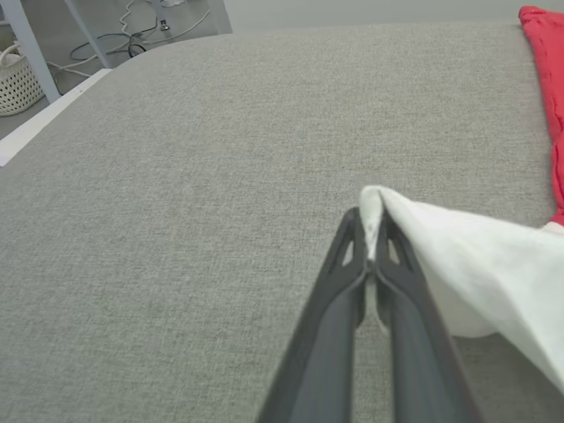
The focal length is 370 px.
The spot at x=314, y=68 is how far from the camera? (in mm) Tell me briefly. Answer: The spot at x=314, y=68 sits 307 mm from the camera.
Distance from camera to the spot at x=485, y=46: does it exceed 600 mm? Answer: no
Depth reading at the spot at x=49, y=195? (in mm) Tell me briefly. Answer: The spot at x=49, y=195 lies at roughly 271 mm from the camera.
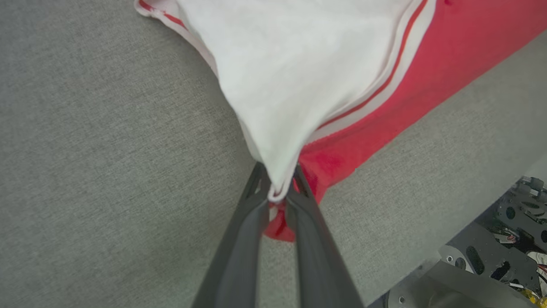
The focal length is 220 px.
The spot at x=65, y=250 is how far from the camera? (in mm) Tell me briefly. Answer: The spot at x=65, y=250 sits 123 mm from the camera.
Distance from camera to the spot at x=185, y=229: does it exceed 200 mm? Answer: no
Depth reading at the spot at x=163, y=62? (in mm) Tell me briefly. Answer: The spot at x=163, y=62 lies at roughly 137 mm from the camera.
